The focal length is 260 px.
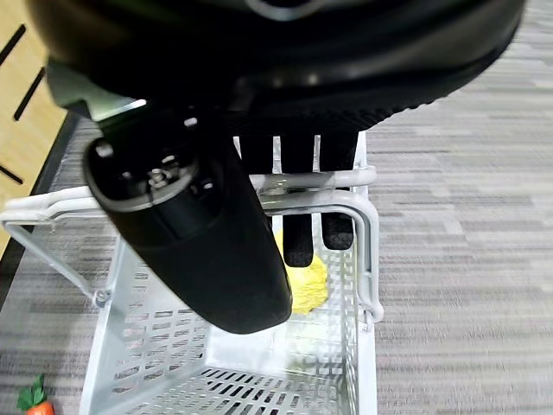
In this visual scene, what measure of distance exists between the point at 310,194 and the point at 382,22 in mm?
79

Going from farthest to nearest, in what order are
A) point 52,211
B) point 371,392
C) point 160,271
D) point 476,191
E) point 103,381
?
1. point 476,191
2. point 103,381
3. point 371,392
4. point 52,211
5. point 160,271

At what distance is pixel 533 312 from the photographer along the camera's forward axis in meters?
0.606

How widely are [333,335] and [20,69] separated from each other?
97.0 centimetres

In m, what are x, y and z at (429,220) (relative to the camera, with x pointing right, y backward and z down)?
(0.428, -0.722, 0.013)

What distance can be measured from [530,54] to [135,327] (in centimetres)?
169.1

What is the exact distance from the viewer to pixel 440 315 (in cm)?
60.5

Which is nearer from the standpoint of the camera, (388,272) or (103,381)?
(103,381)

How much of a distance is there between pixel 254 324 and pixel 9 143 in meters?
0.838

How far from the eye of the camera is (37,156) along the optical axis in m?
0.693

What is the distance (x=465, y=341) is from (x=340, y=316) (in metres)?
0.332

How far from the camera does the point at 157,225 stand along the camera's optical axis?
6.0cm

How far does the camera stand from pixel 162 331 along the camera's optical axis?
34.6 cm

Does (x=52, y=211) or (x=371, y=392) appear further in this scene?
(x=371, y=392)

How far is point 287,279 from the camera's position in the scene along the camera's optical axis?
114 millimetres

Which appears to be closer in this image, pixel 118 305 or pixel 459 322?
pixel 118 305

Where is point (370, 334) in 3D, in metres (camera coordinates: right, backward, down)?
(0.077, -0.212, 0.097)

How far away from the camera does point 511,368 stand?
0.551 m

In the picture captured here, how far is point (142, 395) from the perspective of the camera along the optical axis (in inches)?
11.56

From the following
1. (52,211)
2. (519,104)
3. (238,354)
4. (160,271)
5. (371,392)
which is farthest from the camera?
(519,104)

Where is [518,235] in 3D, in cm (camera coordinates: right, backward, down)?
(66.1, -70.1, 5.5)

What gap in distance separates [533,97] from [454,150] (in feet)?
1.563

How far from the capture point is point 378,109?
60 millimetres
